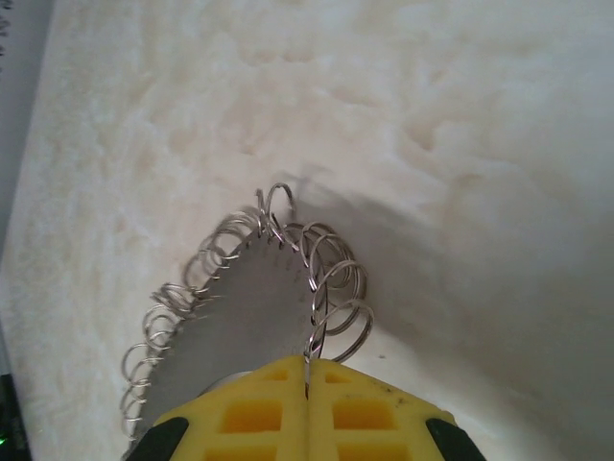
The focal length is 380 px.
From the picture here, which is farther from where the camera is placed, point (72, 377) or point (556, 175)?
point (72, 377)

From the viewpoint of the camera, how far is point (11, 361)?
0.452m

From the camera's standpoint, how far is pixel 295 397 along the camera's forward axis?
7.1cm

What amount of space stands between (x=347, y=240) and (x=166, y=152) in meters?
0.150

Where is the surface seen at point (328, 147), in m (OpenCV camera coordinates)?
(0.008, -0.033, 0.143)

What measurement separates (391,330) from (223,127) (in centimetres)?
13.3

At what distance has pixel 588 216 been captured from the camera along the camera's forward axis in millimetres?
87

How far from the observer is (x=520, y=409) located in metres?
0.093

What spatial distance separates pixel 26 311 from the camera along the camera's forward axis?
0.425m

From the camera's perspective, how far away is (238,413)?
0.233ft

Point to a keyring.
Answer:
(245, 307)

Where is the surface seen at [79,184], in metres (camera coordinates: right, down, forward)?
(-0.207, -0.045, 0.340)

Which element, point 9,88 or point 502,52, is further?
point 9,88

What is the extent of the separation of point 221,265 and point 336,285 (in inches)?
2.58

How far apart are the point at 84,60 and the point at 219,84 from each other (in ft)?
0.838

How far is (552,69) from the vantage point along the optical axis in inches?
3.75

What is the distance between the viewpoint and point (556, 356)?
0.089 meters

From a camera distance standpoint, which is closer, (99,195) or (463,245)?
(463,245)
